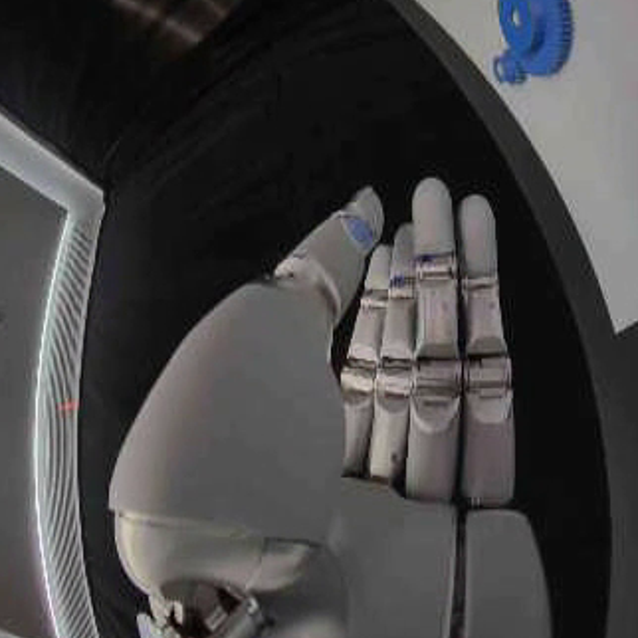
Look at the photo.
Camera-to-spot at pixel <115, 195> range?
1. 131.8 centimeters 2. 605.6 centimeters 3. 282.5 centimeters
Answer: 1
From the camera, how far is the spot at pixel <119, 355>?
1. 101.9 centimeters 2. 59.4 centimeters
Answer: 1
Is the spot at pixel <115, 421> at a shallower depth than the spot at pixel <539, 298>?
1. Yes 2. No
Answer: 2
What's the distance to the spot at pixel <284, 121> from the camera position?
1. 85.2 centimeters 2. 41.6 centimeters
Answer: 1
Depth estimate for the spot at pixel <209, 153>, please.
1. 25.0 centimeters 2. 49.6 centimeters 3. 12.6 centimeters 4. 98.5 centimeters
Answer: 4
